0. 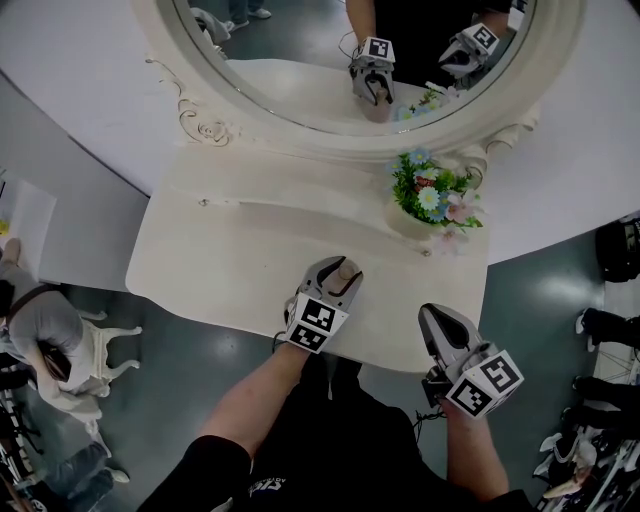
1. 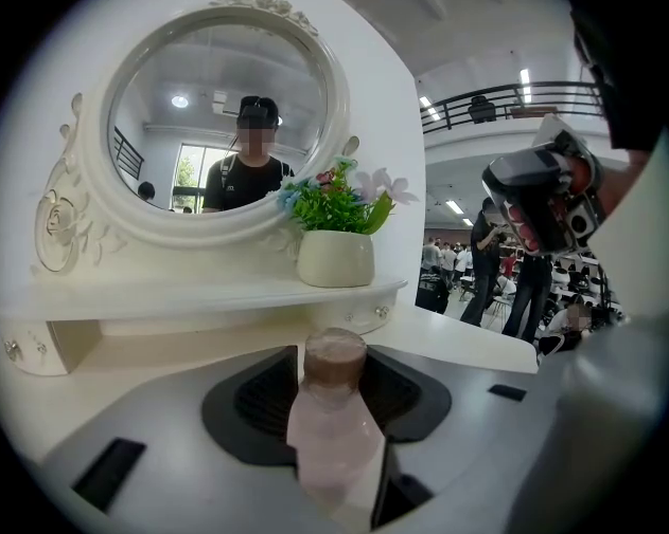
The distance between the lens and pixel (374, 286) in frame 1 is 0.249 metres.
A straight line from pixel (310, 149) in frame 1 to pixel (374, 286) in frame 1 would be 0.304 metres long.
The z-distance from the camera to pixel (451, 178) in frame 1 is 2.744 metres.
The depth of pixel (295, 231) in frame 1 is 0.283 metres.
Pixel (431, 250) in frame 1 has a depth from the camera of 4.423 metres.
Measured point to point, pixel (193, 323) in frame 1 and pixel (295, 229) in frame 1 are 0.231 metres apart.
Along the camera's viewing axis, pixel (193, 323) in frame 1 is 0.187 metres out.
